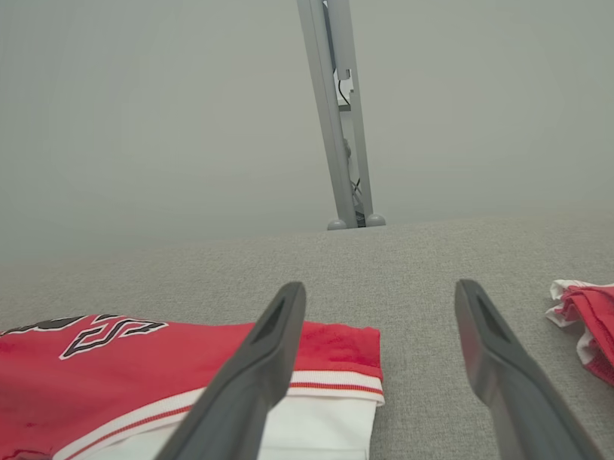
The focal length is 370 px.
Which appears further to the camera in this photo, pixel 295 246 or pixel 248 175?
pixel 248 175

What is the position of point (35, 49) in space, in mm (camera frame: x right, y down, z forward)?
(-425, -285, 679)

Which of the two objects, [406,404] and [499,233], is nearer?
[406,404]

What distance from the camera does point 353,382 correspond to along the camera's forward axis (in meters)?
0.193

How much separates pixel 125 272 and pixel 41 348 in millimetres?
165

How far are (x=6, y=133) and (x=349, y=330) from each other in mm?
803

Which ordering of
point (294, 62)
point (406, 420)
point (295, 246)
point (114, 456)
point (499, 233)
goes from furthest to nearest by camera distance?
1. point (294, 62)
2. point (295, 246)
3. point (499, 233)
4. point (406, 420)
5. point (114, 456)

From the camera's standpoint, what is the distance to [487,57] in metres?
0.569

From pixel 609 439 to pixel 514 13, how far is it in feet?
1.958

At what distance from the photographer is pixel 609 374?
18.5 cm

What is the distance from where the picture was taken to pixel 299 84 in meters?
0.644

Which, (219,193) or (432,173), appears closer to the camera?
(432,173)

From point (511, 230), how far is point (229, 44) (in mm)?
514

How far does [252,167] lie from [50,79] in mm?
347

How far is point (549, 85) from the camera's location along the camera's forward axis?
56.6 centimetres

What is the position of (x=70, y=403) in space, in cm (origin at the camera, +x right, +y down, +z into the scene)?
(-12.0, 8.9, 20.5)

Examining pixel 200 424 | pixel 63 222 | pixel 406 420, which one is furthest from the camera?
pixel 63 222

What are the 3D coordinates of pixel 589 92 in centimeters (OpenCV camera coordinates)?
(46.4, -23.2, 55.7)

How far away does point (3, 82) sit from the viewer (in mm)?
714

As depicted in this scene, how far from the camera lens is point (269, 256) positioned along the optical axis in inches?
16.19

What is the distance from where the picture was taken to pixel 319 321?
28.9 centimetres

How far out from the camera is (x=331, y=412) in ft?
0.583

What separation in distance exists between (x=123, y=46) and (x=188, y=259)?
41.6 cm
